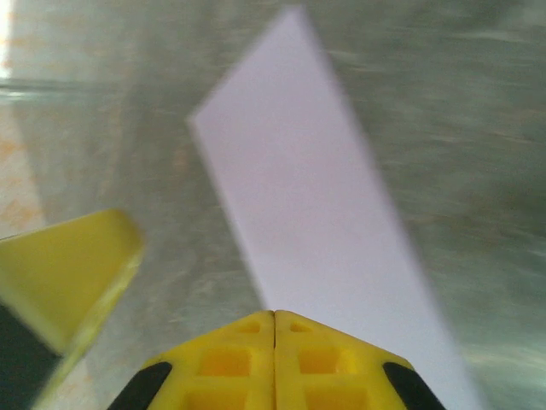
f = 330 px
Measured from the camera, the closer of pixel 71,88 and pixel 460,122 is pixel 460,122.
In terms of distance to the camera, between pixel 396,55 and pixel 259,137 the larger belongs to pixel 259,137.
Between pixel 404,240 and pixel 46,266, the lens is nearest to pixel 46,266.
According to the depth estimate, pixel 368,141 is 5 inches from the camera.
